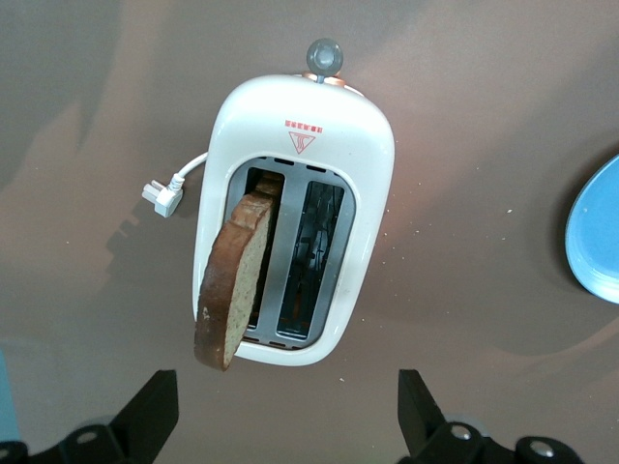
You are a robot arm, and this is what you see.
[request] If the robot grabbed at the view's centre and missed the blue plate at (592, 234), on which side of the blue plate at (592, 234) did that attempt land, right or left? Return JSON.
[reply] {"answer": "left"}
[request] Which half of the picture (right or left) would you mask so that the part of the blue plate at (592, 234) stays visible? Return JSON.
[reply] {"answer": "left"}
